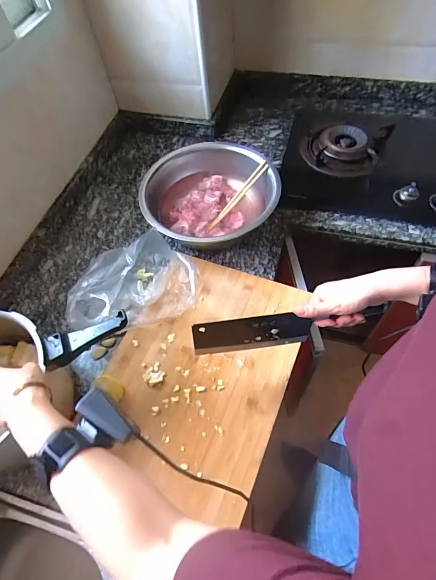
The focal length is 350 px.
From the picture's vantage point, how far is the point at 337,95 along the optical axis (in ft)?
3.38

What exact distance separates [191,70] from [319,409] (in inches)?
44.92

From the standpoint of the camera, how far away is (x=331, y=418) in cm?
125.7

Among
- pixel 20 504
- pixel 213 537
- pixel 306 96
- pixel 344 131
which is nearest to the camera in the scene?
pixel 213 537

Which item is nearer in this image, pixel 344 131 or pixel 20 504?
pixel 20 504

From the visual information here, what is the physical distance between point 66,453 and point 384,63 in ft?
3.74

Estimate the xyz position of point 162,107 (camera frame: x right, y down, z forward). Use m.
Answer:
(-0.153, -0.505, 0.965)

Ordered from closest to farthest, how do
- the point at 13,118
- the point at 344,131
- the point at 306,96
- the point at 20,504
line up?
the point at 20,504
the point at 13,118
the point at 344,131
the point at 306,96

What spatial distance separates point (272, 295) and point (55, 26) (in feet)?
2.29

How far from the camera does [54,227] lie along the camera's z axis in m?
0.84

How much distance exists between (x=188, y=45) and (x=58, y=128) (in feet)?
1.16

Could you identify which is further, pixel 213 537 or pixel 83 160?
pixel 83 160

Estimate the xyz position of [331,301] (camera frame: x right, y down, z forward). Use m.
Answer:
(0.167, 0.017, 0.516)

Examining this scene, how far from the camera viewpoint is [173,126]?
39.18 inches

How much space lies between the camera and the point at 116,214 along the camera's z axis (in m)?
0.89

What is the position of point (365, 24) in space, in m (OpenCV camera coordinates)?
(0.359, -0.650, 0.854)

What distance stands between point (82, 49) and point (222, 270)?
0.58m

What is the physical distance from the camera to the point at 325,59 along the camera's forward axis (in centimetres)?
95.2

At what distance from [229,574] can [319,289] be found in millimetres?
405

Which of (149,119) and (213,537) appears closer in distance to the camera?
(213,537)

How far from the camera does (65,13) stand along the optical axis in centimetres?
70.7

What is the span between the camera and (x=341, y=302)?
1.665 feet

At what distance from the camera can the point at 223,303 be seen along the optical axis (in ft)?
2.29
